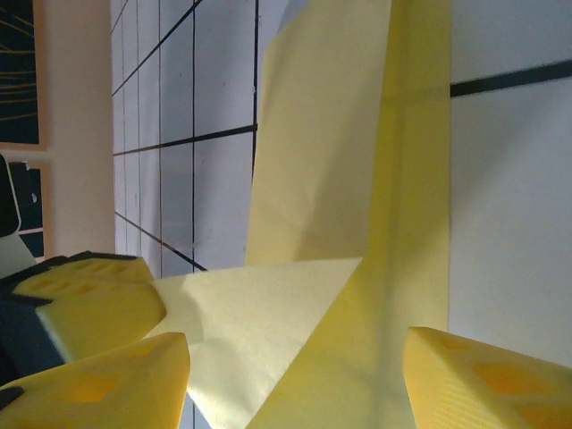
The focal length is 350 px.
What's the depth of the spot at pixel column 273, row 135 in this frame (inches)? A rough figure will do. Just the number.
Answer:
7
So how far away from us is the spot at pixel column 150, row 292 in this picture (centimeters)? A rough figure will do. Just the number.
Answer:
14
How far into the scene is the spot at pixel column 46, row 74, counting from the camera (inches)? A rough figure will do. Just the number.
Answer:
24
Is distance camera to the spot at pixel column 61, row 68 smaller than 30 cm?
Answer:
no
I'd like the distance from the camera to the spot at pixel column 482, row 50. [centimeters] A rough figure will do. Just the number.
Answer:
9
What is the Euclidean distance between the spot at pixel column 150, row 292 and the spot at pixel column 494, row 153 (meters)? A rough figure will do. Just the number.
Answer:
0.13
